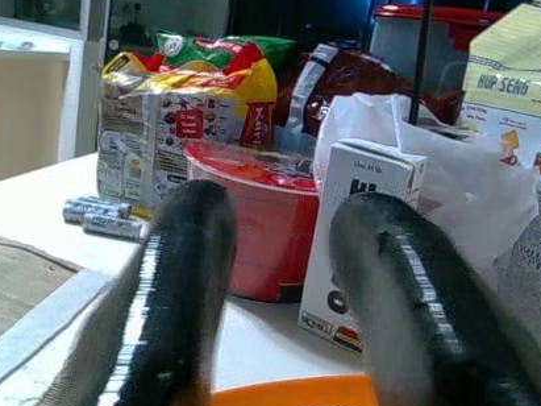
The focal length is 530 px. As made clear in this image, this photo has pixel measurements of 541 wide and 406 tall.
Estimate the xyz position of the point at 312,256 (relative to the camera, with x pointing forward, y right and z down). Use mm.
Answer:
(306, 23, 30)

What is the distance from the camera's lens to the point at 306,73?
429 millimetres

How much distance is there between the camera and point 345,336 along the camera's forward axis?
0.30m

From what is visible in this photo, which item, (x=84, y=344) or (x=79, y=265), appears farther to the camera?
(x=79, y=265)

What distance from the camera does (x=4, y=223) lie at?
0.39 m

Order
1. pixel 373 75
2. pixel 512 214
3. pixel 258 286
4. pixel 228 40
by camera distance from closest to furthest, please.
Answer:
pixel 512 214 < pixel 258 286 < pixel 373 75 < pixel 228 40

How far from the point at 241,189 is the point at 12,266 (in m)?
0.15

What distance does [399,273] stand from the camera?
0.239ft

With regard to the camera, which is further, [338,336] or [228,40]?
[228,40]

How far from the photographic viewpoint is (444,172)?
0.961 feet

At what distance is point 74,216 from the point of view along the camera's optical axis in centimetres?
41.4

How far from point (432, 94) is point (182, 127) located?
19.4cm

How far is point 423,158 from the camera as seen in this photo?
280 millimetres

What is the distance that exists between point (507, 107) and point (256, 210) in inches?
6.81

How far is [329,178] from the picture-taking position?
0.29 meters

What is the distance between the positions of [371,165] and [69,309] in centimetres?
18.2

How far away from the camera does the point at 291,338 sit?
12.23 inches

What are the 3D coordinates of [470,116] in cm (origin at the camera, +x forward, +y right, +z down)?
(36.9, 13.6, -6.0)

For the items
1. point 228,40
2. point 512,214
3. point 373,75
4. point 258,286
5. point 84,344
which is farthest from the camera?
point 228,40

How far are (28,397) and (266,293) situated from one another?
0.518 feet

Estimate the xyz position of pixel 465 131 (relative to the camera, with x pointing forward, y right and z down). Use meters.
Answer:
(0.366, 0.132, -0.049)

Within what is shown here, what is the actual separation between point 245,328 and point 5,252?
0.538 feet

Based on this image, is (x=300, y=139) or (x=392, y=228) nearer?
(x=392, y=228)
